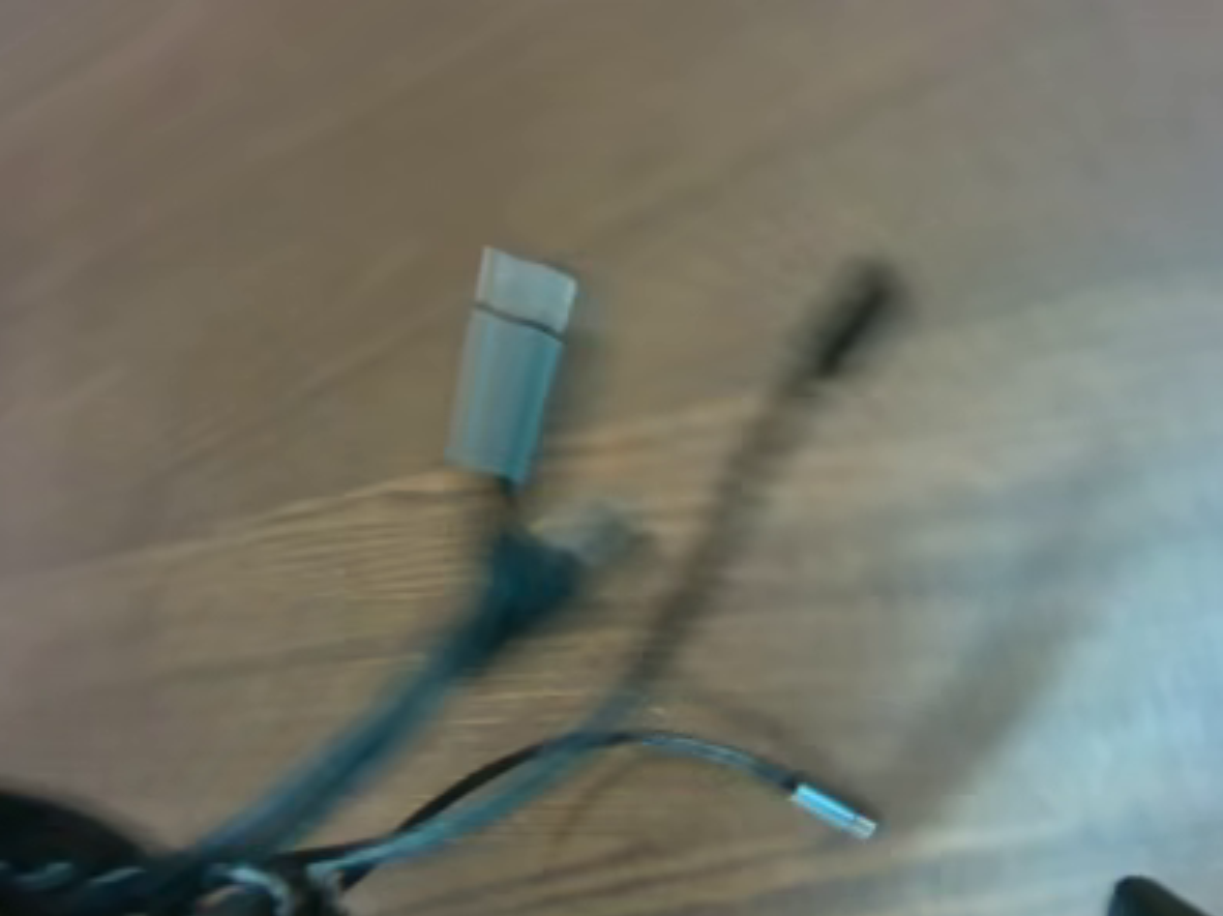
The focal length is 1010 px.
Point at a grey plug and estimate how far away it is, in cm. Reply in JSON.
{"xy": [513, 364], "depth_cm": 44.4}
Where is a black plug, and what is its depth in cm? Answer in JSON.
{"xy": [842, 312], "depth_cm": 36.9}
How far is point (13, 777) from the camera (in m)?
0.580
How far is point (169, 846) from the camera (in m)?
0.502
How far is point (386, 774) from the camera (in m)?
0.438
